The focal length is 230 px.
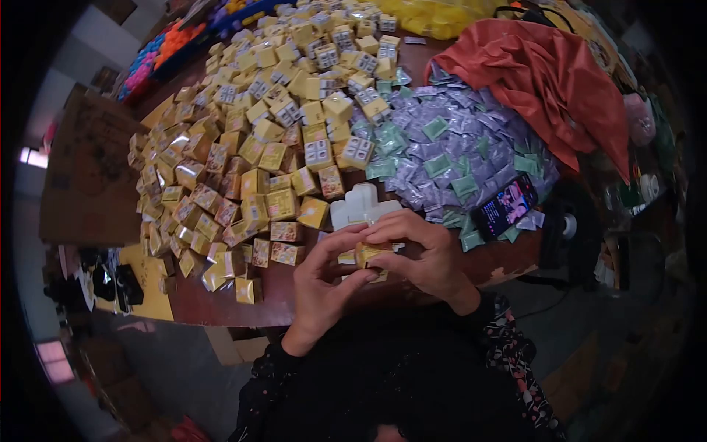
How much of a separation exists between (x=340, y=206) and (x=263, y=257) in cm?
17.1

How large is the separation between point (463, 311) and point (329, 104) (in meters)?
0.393

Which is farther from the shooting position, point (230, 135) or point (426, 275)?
point (230, 135)

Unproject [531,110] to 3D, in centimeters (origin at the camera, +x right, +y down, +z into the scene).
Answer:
(34.1, -22.4, 30.2)

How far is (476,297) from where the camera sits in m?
0.273

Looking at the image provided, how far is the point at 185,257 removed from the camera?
38.8cm

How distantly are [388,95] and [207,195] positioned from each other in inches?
15.79

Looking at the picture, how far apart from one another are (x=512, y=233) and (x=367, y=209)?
11.91 inches

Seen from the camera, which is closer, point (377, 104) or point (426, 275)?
point (426, 275)

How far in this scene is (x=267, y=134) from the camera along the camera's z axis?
0.366 metres

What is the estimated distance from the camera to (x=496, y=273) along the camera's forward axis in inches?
15.34

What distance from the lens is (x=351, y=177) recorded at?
1.387 feet

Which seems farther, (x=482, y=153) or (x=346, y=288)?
(x=482, y=153)

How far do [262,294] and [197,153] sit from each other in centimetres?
30.6

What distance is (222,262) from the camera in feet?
1.107

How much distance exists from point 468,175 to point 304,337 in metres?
0.390

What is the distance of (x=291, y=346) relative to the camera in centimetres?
27.2

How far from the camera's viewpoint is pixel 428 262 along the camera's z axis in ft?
0.799

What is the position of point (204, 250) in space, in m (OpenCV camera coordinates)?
(-0.306, 0.052, 0.374)

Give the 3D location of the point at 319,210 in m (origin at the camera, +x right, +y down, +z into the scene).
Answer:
(-0.068, -0.024, 0.393)

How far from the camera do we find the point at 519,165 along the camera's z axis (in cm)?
36.9
